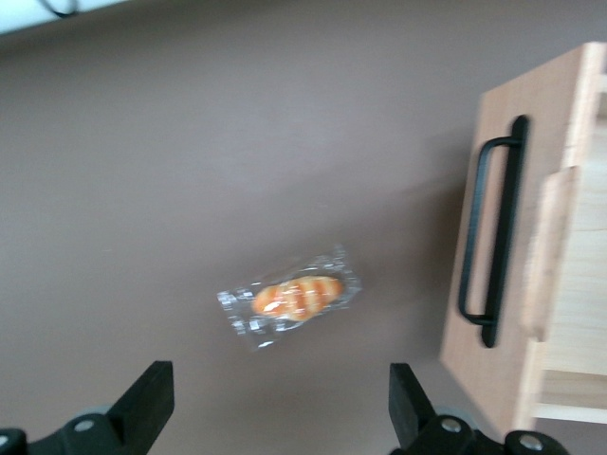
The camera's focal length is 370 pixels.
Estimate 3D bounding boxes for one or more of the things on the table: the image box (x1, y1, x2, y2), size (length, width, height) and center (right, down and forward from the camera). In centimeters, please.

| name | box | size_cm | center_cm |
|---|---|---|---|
| packaged bread | [217, 246, 361, 350] | [20.2, 9.9, 3.7] | [-1.6, 11.0, 54.5] |

